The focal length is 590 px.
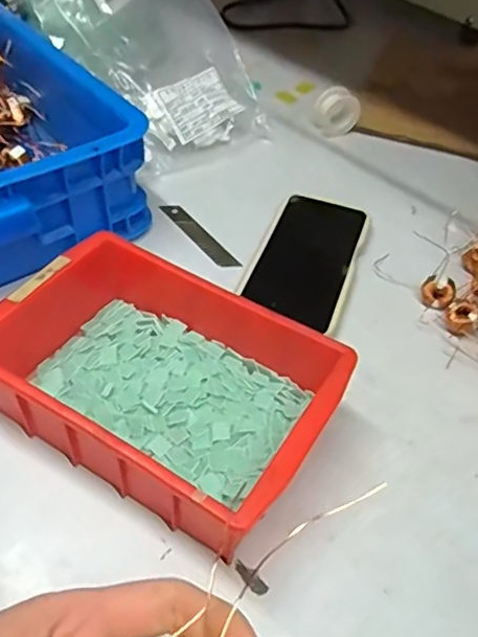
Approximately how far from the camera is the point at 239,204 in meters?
0.594

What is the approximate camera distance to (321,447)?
368mm

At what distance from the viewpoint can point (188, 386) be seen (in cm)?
38.2

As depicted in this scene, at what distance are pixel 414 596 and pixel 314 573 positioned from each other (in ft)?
0.180

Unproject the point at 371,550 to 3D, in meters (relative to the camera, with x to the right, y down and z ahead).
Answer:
(0.075, 0.132, 0.329)

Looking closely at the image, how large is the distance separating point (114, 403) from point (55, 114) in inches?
12.62

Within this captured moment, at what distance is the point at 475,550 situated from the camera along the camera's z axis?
33.2 centimetres

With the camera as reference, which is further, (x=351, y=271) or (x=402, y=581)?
(x=351, y=271)

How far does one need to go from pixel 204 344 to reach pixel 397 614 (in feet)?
0.659

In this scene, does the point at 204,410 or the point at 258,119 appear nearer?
the point at 204,410

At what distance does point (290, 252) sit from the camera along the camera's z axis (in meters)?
0.480

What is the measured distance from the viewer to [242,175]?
598mm

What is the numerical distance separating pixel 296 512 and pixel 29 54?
0.496m

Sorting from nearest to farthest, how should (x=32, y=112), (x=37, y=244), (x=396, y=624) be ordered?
(x=396, y=624) → (x=37, y=244) → (x=32, y=112)

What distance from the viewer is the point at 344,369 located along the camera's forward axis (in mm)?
340

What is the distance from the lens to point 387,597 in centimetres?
31.1

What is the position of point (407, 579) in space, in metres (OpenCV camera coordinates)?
(0.093, 0.144, 0.318)

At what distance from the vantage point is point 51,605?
7.30 inches

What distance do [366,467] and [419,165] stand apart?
379 millimetres

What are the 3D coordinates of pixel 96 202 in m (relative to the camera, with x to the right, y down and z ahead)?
(-0.110, -0.089, 0.453)

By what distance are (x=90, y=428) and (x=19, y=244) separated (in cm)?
18.6

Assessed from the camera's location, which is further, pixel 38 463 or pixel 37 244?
pixel 37 244

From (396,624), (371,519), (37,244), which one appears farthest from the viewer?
(37,244)
